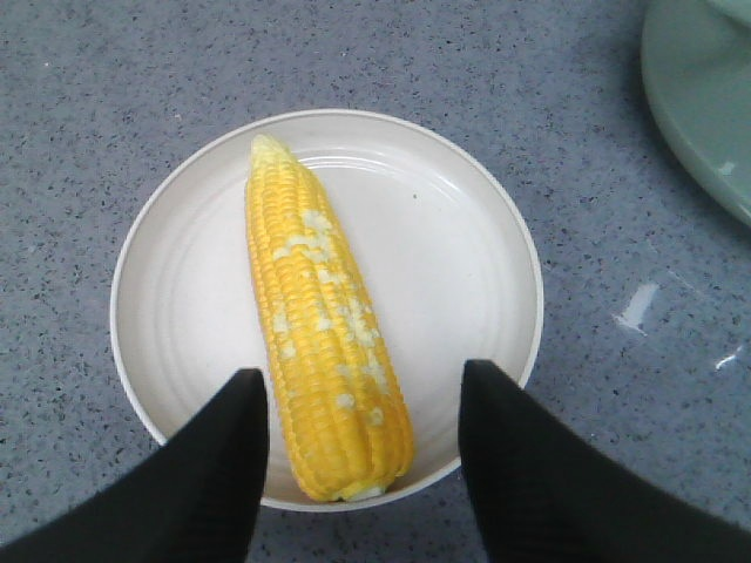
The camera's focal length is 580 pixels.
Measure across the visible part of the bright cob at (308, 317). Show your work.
Physical size ≈ 4.4 cm
Endpoints: (263, 328), (369, 303)
Size in the image = √((369 − 263)² + (328 − 303)²) = 109 px
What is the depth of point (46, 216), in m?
0.306
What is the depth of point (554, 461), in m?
0.080
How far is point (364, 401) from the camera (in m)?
0.208
